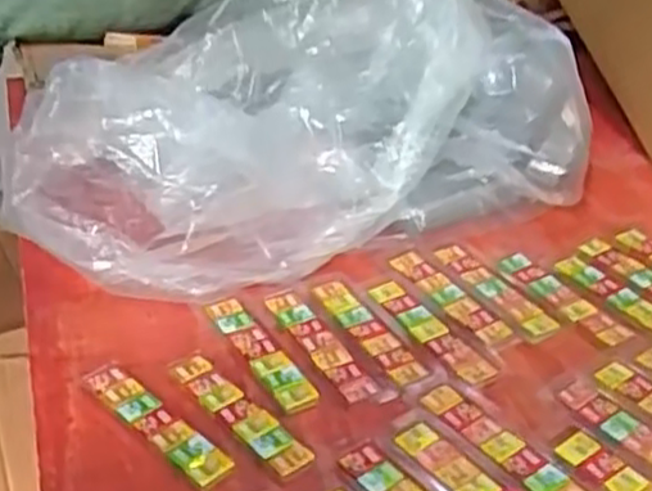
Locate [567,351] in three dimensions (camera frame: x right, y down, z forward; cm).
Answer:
(17.1, 7.5, 62.6)

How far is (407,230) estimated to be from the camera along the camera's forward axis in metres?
0.737

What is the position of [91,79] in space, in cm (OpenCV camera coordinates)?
(-17.6, -12.5, 66.1)

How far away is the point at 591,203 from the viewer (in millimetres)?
817

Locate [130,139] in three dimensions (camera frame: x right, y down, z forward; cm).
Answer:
(-15.0, -8.1, 67.2)

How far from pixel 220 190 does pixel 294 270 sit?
0.272 feet

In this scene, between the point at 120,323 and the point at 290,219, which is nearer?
the point at 120,323

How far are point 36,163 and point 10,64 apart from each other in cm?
46.2

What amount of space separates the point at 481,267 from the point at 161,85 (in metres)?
0.287

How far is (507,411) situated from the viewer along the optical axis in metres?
0.576

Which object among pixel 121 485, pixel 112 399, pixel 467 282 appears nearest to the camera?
pixel 121 485

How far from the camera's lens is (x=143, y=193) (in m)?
0.681

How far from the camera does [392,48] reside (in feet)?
2.392

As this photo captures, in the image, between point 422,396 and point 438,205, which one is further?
point 438,205

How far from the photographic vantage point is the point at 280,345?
2.003 ft

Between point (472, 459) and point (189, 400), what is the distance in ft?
0.595

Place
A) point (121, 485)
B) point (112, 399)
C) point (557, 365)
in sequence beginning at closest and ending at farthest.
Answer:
point (121, 485), point (112, 399), point (557, 365)

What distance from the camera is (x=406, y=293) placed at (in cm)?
66.9

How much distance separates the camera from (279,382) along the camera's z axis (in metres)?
0.577

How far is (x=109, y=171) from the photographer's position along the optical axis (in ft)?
2.212

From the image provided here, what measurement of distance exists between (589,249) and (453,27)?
0.701 ft

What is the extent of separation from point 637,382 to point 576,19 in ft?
1.936

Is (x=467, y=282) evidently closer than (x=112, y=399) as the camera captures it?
No
